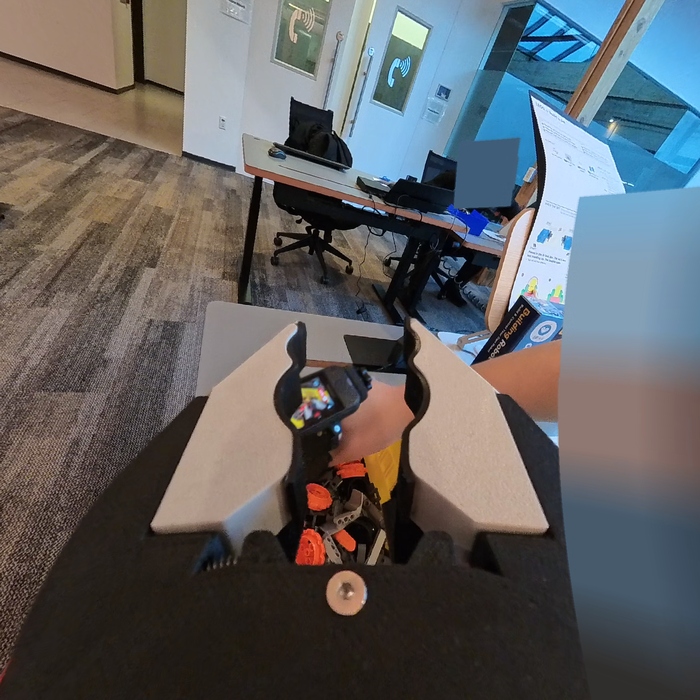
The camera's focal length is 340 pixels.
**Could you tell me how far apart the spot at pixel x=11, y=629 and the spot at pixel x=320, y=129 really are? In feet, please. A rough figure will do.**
The vector from the spot at pixel x=11, y=629 to the spot at pixel x=320, y=129 has a length of 9 ft.

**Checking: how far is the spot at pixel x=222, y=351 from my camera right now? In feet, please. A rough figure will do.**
From the lens, the spot at pixel x=222, y=351 is about 2 ft away.

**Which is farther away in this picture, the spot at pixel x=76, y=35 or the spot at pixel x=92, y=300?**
In this photo, of the spot at pixel x=76, y=35 and the spot at pixel x=92, y=300, the more distant one is the spot at pixel x=76, y=35.

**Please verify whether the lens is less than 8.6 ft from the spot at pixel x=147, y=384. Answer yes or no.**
yes

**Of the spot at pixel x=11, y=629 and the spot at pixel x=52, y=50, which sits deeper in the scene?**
Of the spot at pixel x=11, y=629 and the spot at pixel x=52, y=50, the one with the larger depth is the spot at pixel x=52, y=50.

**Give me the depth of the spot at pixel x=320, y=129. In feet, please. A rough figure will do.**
In camera coordinates, the spot at pixel x=320, y=129 has a depth of 7 ft.

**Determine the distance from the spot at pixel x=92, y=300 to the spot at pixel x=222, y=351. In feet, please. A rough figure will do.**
The actual distance between the spot at pixel x=92, y=300 and the spot at pixel x=222, y=351 is close to 5 ft.

